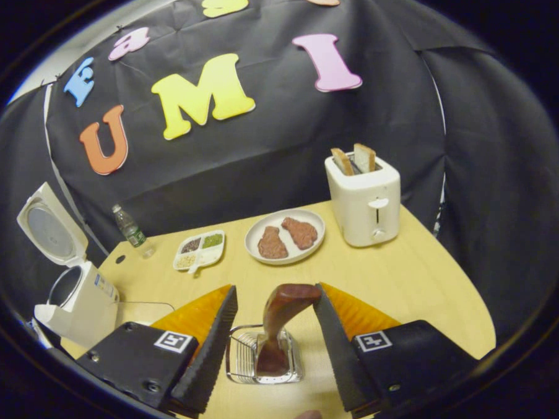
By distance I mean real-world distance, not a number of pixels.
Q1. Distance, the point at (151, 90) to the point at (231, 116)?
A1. approx 381 millimetres

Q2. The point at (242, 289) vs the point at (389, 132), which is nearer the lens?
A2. The point at (242, 289) is nearer the lens.

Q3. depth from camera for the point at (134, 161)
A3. I'd say 630 millimetres.

